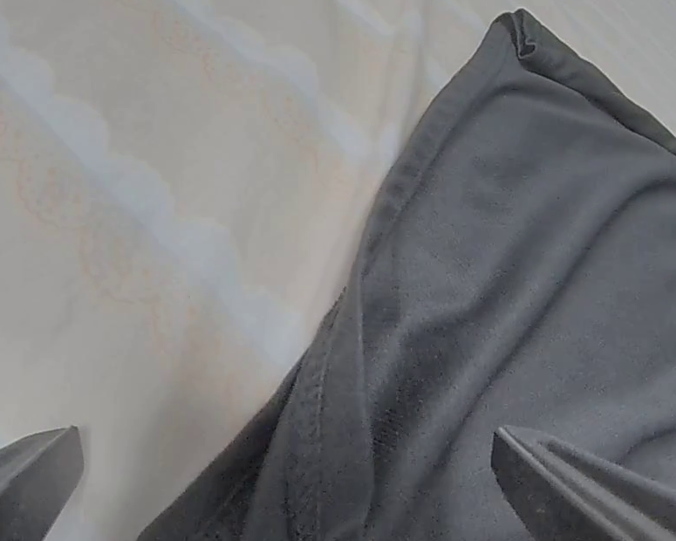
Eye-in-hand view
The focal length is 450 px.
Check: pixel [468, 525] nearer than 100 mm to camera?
No
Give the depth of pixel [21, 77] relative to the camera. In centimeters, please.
Around 11.7 cm
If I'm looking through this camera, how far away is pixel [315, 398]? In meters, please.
Around 0.118 m
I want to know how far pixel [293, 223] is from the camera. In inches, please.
Around 5.6 in
